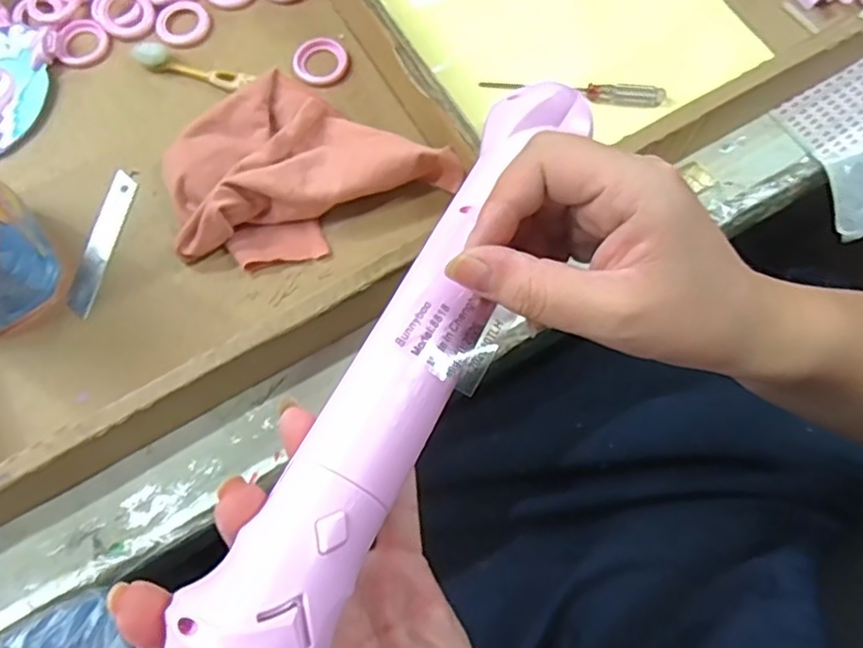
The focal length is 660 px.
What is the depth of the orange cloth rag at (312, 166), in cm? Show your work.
Opposite edges: (186, 262), (420, 144)
Real span across the view ≈ 16.6 cm
Span in the image = √((420 − 186)² + (262 − 144)²) = 262 px
Distance = focal length × real span ÷ span in the image = 660 × 16.6 ÷ 262 = 41.8 cm
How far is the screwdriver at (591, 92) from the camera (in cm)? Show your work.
Opposite edges: (479, 87), (665, 90)
Real span across the view ≈ 12.5 cm
Span in the image = √((665 − 479)² + (90 − 87)²) = 186 px
Distance = focal length × real span ÷ span in the image = 660 × 12.5 ÷ 186 = 44.4 cm
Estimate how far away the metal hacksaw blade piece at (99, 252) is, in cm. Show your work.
Opposite edges: (131, 172), (75, 314)
Real span across the view ≈ 9.9 cm
Span in the image = √((131 − 75)² + (314 − 172)²) = 153 px
Distance = focal length × real span ÷ span in the image = 660 × 9.9 ÷ 153 = 42.7 cm
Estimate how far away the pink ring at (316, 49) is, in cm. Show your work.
Opposite edges: (291, 62), (350, 62)
Real span across the view ≈ 4.1 cm
Span in the image = 350 − 291 = 59 px
Distance = focal length × real span ÷ span in the image = 660 × 4.1 ÷ 59 = 45.9 cm
